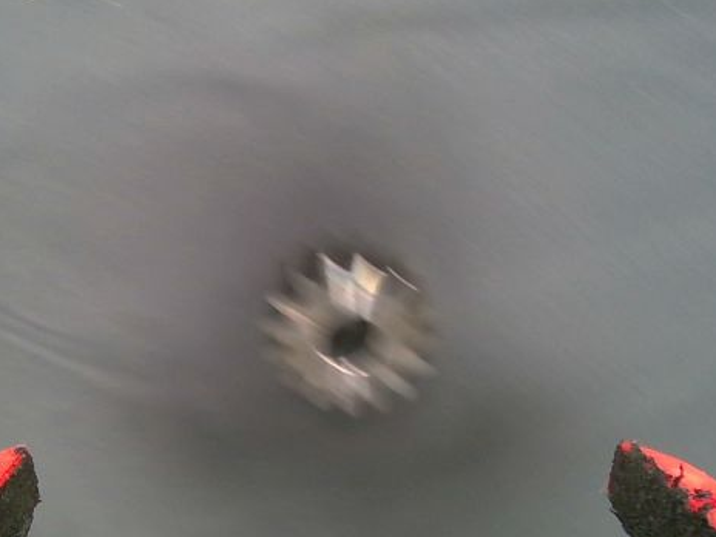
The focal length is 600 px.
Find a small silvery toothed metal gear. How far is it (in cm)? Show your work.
Position in the image: (349, 329)
Endpoints: (269, 333), (432, 333)
Apparent size = 432 - 269 = 163 px
Actual size: about 4.7 cm
Distance from the camera = focal length * actual size / apparent size = 600 * 4.7 / 163 = 17.3 cm
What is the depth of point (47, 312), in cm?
17.5
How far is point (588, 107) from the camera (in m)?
0.145
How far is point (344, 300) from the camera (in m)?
0.169
